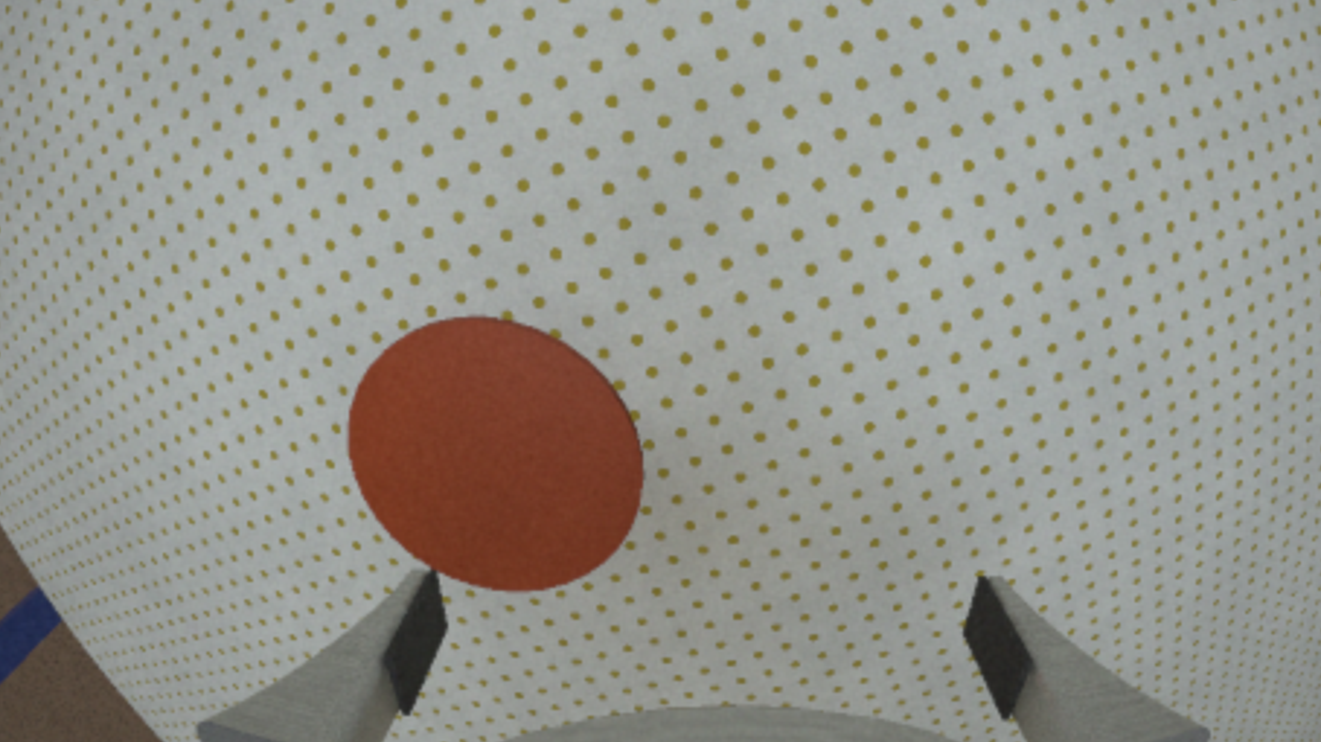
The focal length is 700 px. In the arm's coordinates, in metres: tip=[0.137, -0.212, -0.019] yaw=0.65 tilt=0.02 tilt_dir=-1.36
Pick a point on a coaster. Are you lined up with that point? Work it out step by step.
Coaster: pixel (496, 455)
Where the gripper would land: (706, 427)
Error right in the picture ~ -0.057 m
Error up in the picture ~ -0.008 m
Picture right, in the arm's axes = (cos(yaw), sin(yaw)) = (cos(0.65), sin(0.65)) = (0.796, 0.605)
Picture up, in the arm's axes = (-sin(yaw), cos(yaw)) = (-0.605, 0.796)
Move = error right * picture right + error up * picture up = -0.057 * (0.796, 0.605) + (-0.008) * (-0.605, 0.796) = (-0.041, -0.041) m
New position = tip + move = (0.137, -0.212) + (-0.041, -0.041) = (0.096, -0.253) m
Length of the move = sqrt((-0.041)**2 + (-0.041)**2) = 0.058 m
Lined up (within 0.02 m)? 0.058 >= 0.02, so no
